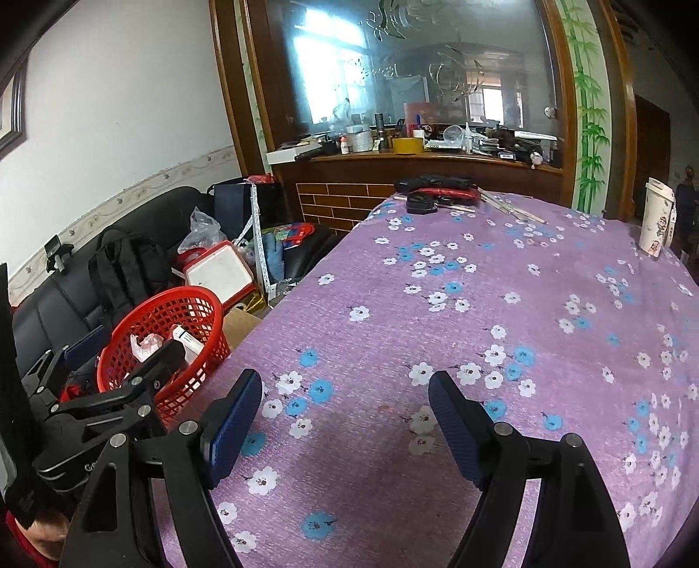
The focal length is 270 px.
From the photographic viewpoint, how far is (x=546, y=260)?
341 mm

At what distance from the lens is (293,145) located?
3.348ft

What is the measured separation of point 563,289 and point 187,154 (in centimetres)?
166.9

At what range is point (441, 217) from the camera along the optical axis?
0.507m

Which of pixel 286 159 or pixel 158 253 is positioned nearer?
pixel 158 253

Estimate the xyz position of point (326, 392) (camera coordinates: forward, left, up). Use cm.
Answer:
(23.1, 1.6, -8.1)

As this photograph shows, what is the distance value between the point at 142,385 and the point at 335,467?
145 mm

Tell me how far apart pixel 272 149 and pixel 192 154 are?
533mm

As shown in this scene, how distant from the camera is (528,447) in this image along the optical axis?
60 millimetres

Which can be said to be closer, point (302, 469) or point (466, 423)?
point (466, 423)

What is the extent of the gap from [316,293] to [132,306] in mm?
714

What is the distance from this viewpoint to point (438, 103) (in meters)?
0.747

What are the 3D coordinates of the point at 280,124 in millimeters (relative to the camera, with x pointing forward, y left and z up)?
(1057, 308, 853)

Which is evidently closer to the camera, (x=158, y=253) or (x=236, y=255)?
(x=158, y=253)

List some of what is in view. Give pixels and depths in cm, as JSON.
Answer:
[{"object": "basket", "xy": [175, 315], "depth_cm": 36.0}]

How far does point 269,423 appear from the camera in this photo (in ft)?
0.688

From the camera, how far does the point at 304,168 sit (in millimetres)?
1052

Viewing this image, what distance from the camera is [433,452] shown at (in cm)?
17.1
